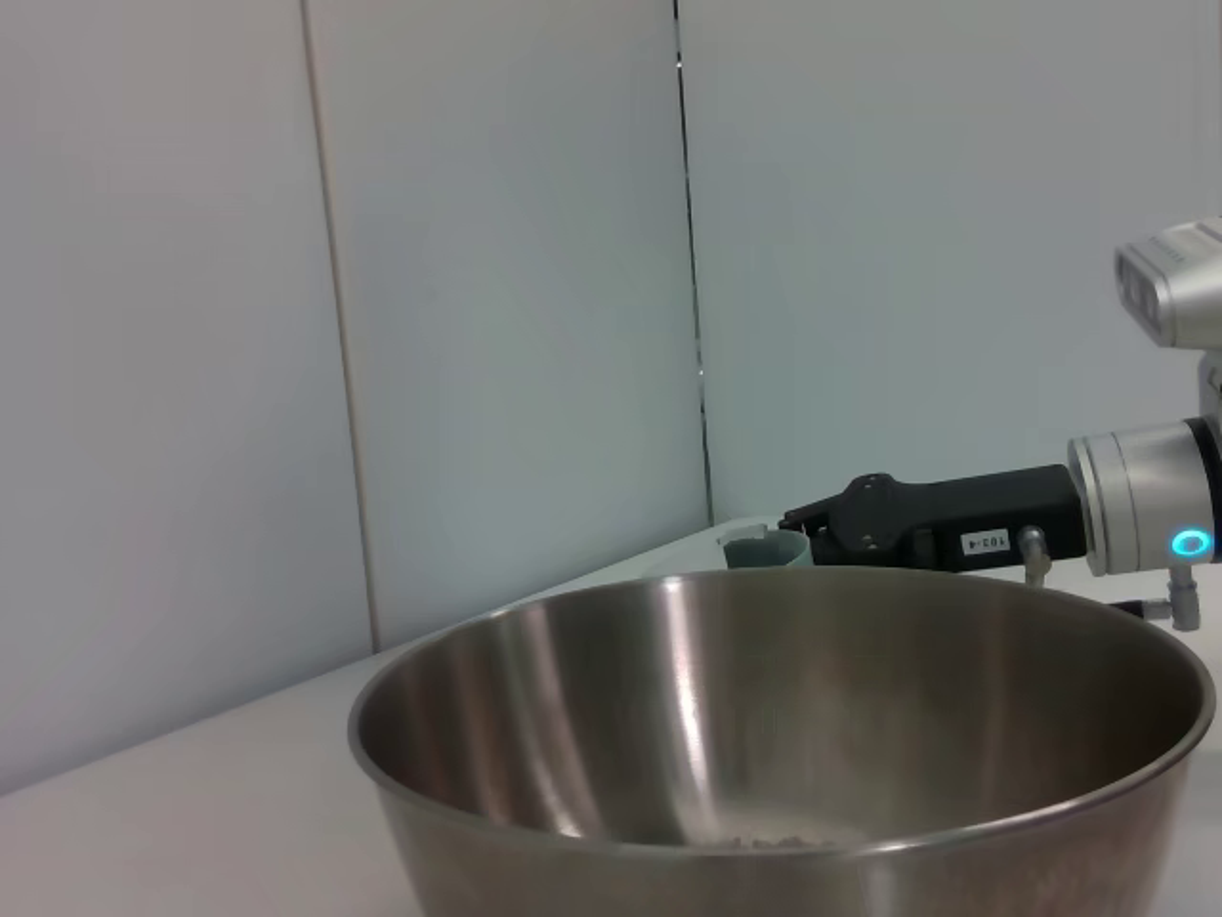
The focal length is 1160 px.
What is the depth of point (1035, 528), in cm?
48.9
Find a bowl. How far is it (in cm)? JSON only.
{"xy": [764, 747], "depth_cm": 38.5}
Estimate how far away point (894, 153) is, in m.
0.87
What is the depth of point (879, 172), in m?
0.88
